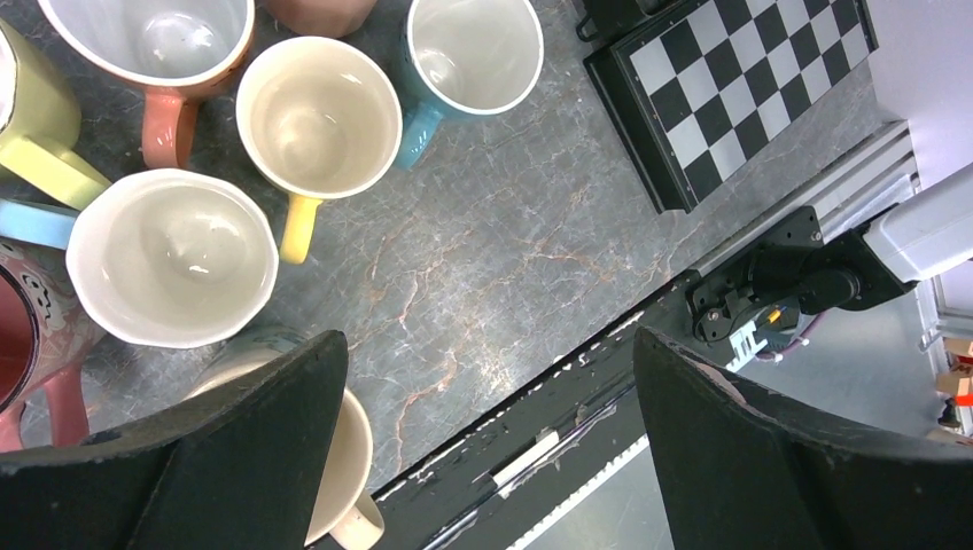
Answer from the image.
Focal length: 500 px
Operator: Is the tall cream mug at (319, 115) less than 0.6 meters from the gripper's fingertips?
(a) Yes (b) No
Robot: a
Operator: Does the end effector need a leftward or rightward shift to align with the blue mug at (38, 224)?
(a) left (b) right
Robot: a
Operator: In the photo, does the orange mug at (170, 45) appear to the left of the hand?
(a) No (b) Yes
Robot: b
Operator: How far should you strafe to line up with the pink mug at (48, 331)?
(a) 0.186 meters to the left (b) 0.186 meters to the right
Robot: a
Operator: From the fingertips, how far forward (along the gripper axis) is the pink mug at (48, 331)?
(a) 0.035 meters (b) 0.016 meters
Robot: a
Operator: Give the along-axis distance from the fingertip plane to the blue mug at (38, 224).
(a) 0.304 meters (b) 0.148 meters (c) 0.072 meters (d) 0.625 meters
Robot: c
